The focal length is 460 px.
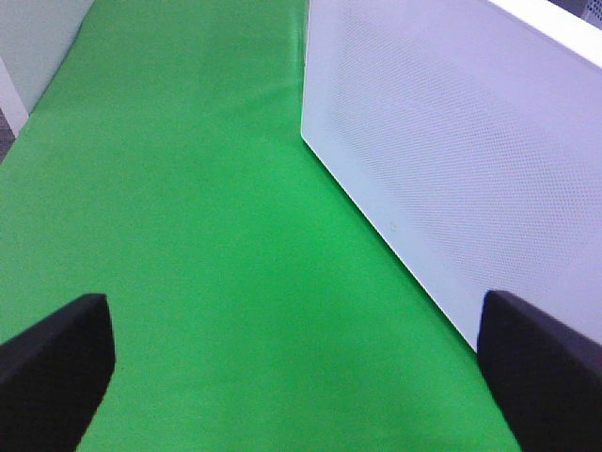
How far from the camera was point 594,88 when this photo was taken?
22.5cm

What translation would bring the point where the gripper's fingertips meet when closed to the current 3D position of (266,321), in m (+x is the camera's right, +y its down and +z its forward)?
(-0.028, 0.068, 0.277)

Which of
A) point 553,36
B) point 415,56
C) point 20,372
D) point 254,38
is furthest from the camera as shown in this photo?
point 254,38

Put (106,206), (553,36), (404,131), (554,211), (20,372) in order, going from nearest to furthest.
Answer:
1. (20,372)
2. (553,36)
3. (554,211)
4. (404,131)
5. (106,206)

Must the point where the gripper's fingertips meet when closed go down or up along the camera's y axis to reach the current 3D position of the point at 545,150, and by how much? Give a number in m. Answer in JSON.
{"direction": "up", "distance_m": 0.062}

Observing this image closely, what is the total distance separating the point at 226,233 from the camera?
18.10 inches

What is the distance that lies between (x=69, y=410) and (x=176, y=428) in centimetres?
27.2

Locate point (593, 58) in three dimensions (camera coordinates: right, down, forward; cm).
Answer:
(13.9, -6.9, 22.2)

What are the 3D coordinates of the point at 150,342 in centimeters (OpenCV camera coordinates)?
(-12.2, 11.2, 38.3)

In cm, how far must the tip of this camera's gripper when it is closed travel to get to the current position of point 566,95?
20.1

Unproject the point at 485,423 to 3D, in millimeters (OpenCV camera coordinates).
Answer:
(139, 162, 348)

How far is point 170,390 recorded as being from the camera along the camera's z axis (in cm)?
35.8

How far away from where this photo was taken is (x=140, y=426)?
1.118 feet

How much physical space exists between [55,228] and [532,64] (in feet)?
1.409

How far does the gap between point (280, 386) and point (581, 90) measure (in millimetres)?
282

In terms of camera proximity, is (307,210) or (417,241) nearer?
(417,241)

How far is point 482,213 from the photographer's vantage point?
0.321 metres

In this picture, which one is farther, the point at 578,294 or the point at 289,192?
the point at 289,192

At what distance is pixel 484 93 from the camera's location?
0.285 metres

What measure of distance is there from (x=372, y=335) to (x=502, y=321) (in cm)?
29.4

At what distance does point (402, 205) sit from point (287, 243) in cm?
11.8

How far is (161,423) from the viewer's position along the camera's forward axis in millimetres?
343

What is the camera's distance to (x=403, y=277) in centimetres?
43.0

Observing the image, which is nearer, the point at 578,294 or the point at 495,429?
the point at 578,294

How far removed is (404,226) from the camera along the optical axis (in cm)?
41.3

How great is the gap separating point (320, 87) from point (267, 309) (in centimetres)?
22.3

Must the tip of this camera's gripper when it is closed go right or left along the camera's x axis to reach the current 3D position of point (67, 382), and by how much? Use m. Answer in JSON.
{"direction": "left", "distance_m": 0.049}
